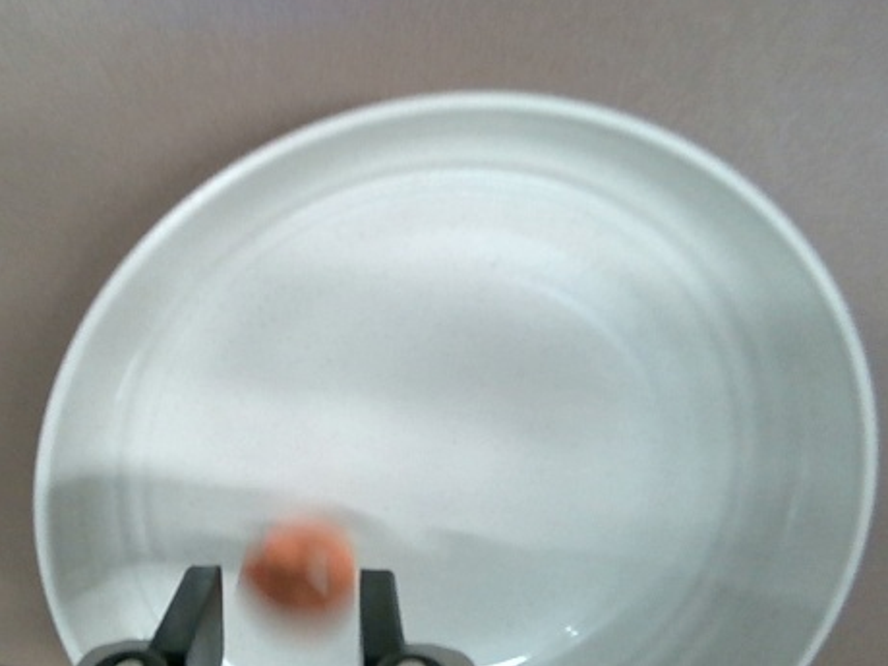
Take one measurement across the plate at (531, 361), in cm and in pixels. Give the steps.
Actual size ≈ 19.3 cm
Opposite edges: (34, 484), (873, 403)
Size in the image = √((873 - 34)² + (484 - 403)²) = 843 px
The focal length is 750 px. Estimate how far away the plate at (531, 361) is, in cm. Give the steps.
Distance from the camera = focal length × actual size / size in the image = 750 × 19.3 / 843 = 17.2 cm
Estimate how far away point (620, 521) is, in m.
0.200
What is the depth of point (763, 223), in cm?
16.2
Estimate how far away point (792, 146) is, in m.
0.183
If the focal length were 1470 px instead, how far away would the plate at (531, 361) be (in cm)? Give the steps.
Distance from the camera = focal length × actual size / size in the image = 1470 × 19.3 / 843 = 33.7 cm
